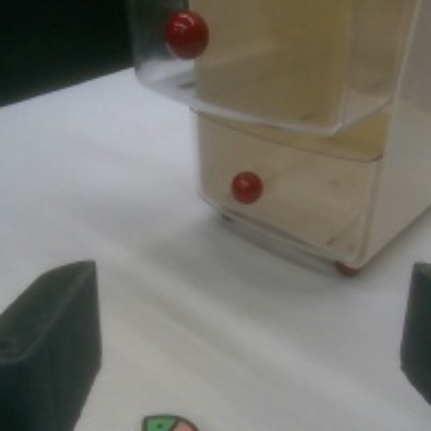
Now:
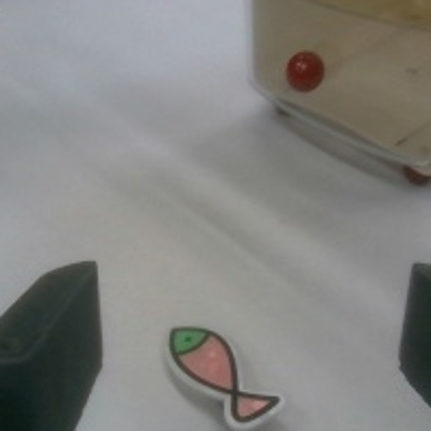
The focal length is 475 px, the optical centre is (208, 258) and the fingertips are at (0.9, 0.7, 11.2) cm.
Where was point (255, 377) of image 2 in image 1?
out of view
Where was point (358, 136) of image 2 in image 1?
[294, 237]
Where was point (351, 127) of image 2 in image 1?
[288, 231]
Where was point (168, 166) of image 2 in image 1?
[128, 268]
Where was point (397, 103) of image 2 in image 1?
[324, 211]
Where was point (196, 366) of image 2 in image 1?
out of view
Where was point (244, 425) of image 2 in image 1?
out of view
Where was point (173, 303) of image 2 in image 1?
[143, 394]
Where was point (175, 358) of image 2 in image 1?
out of view
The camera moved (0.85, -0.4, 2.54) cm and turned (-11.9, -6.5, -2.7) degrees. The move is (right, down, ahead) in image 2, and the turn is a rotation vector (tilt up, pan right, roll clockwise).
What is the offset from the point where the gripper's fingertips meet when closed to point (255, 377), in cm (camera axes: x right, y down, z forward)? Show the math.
Match in image 1: out of view, so can't triangulate
Depth ≈ 17.4 cm
Right of the camera = (x − centre x) × depth ÷ focal length = (255 − 208) × 17.4 ÷ 475 = 1.7 cm
Down from the camera = (y − centre y) × depth ÷ focal length = (377 − 258) × 17.4 ÷ 475 = 4.4 cm
From the fingertips = (right, down, depth) − fingertips = (1.7, 4.4, 17.4) − (0.9, 0.7, 11.2) = (0.8, 3.7, 6.2) cm
Would closing now pinch that exact spot? no
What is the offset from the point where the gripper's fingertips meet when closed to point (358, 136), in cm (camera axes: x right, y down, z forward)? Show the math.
Match in image 1: (294, 237)
Lens distortion: small
Corrected for the turn = (294, 237) rotated by (11.9, 6.5, 2.7) degrees = (358, 139)
Parallax in y = 139 − 136 = 3 px, too small to triangulate
Depth ≈ 22.4 cm
Right of the camera = (x − centre x) × depth ÷ focal length = (358 − 208) × 22.4 ÷ 475 = 7.1 cm
Down from the camera = (y − centre y) × depth ÷ focal length = (136 − 258) × 22.4 ÷ 475 = -5.8 cm
From the fingertips = (right, down, depth) − fingertips = (7.1, -5.8, 22.4) − (0.9, 0.7, 11.2) = (6.2, -6.5, 11.2) cm
Would closing now pinch that exact spot? no
